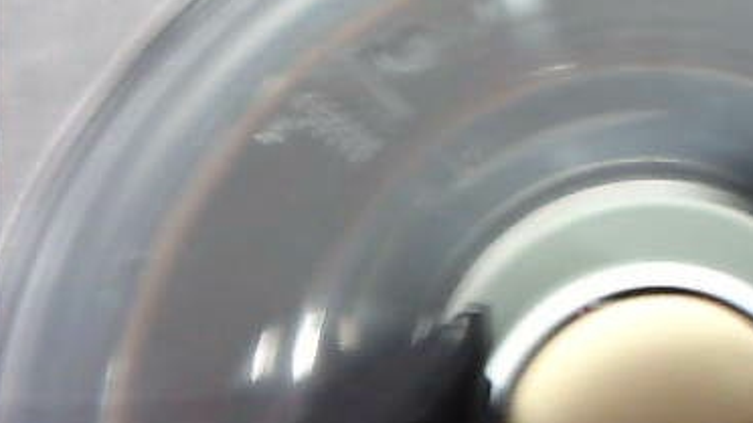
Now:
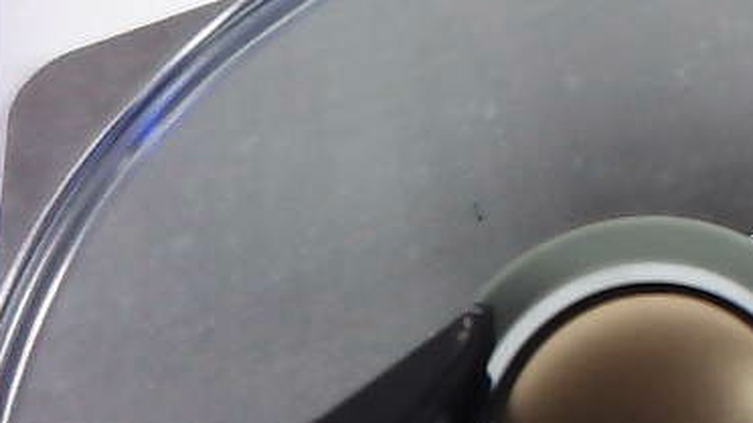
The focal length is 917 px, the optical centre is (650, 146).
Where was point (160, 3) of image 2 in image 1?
out of view
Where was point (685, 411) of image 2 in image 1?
moved
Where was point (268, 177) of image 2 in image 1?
out of view
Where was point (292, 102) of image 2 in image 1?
out of view
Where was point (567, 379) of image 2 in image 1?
moved
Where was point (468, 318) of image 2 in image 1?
on the gripper
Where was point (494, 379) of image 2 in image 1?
on the gripper
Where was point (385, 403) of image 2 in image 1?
on the gripper
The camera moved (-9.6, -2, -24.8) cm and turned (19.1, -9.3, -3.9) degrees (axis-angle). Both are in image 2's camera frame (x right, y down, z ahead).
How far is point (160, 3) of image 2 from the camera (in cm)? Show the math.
Same point in image 1: out of view, so can't triangulate
Estimated depth ~ 75.3 cm
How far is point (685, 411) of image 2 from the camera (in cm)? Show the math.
Same point in image 1: it moved, so can't triangulate
Estimated depth ~ 10.3 cm
